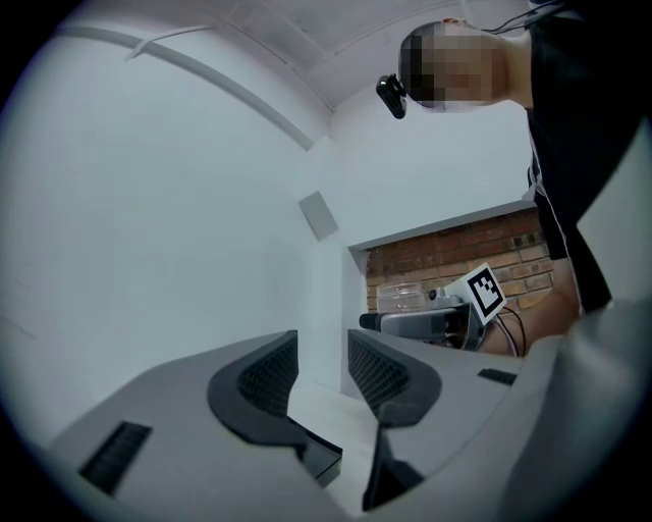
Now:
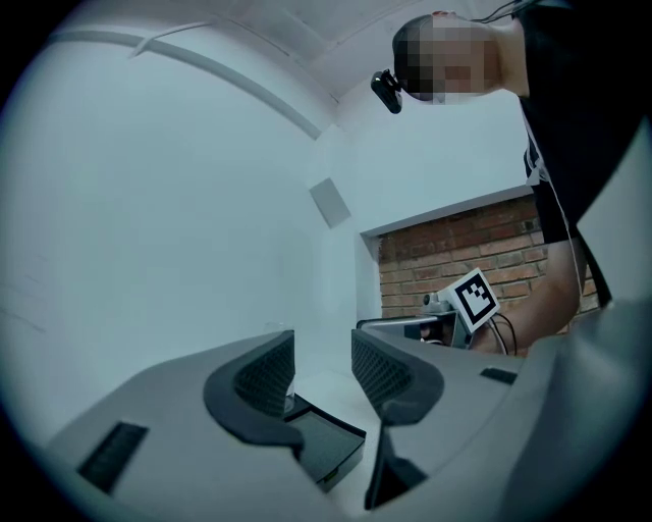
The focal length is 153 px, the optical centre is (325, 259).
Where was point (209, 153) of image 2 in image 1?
[198, 164]
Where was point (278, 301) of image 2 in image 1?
[263, 314]
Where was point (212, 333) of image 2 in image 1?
[197, 346]
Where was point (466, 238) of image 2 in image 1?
[453, 254]
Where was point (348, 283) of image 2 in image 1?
[334, 297]
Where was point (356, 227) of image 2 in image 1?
[343, 241]
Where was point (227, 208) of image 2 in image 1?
[214, 221]
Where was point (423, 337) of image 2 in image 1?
hidden
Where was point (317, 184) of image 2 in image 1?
[306, 196]
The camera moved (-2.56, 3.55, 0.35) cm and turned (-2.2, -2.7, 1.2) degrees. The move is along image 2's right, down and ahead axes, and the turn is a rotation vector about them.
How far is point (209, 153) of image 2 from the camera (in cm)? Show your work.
In image 1: (198, 164)
Lens distortion: too large to triangulate
Depth by eye: about 41.1 cm
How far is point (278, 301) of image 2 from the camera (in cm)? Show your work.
In image 1: (263, 314)
Lens distortion: small
Without the rotation = (263, 314) rotated by (2.2, 2.7, -1.2) degrees = (273, 308)
Parallax in y = 308 - 301 = 7 px, too small to triangulate
Depth by eye: about 54.6 cm
